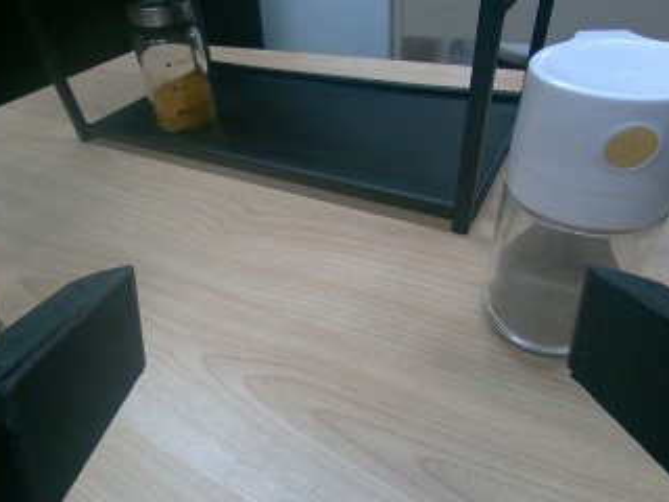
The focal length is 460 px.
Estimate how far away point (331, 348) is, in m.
0.213
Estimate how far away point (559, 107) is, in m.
0.132
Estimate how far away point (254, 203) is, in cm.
31.6
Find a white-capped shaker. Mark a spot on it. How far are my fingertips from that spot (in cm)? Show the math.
Where the fingertips would meet: pixel (351, 277), depth ~ 11.2 cm
White-capped shaker: pixel (594, 178), depth ~ 13.6 cm
Forward = object depth - fingertip depth = 13.6 - 11.2 = 2.4 cm
Right of the fingertips ~ 7.5 cm
Down from the fingertips ~ -2.8 cm
Distance = sqrt(forward**2 + right**2 + down**2) = sqrt(2.4**2 + 7.5**2 + (-2.8)**2) = 8.4 cm
